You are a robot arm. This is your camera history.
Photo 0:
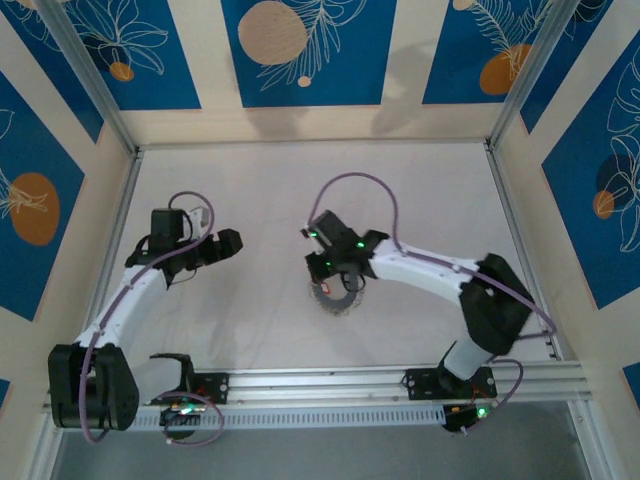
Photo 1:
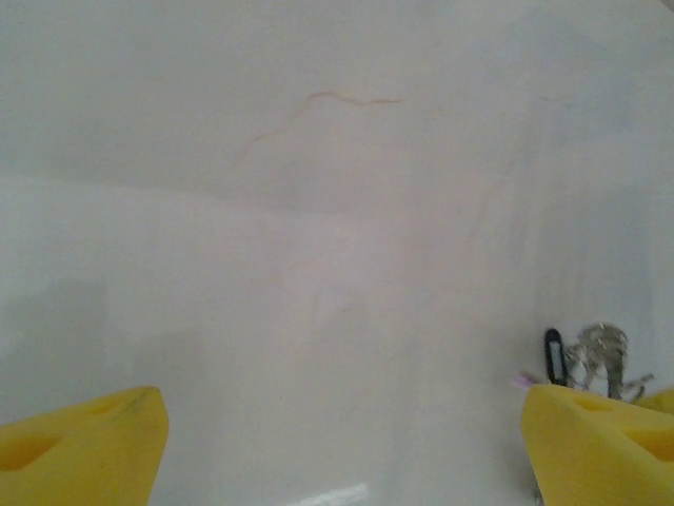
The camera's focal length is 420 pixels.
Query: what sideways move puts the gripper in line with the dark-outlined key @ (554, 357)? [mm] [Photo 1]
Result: 172 millimetres right
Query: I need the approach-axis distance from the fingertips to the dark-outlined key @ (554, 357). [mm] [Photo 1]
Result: 194 millimetres
